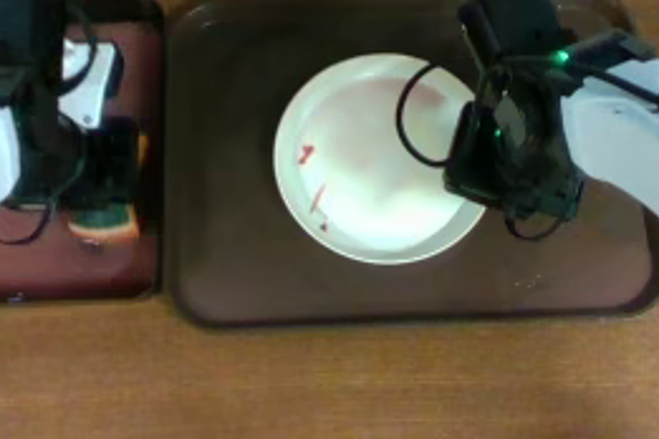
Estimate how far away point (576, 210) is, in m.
0.841
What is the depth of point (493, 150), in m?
0.820
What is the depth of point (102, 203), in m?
0.818
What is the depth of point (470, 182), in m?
0.836
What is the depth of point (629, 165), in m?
0.615
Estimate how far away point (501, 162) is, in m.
0.809
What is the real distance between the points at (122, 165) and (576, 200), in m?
0.330
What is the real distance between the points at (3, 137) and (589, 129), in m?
0.321
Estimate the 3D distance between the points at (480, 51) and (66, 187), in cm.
29.8
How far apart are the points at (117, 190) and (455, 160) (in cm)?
24.4
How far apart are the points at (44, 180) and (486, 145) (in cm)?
31.6
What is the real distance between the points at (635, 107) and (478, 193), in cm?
23.9
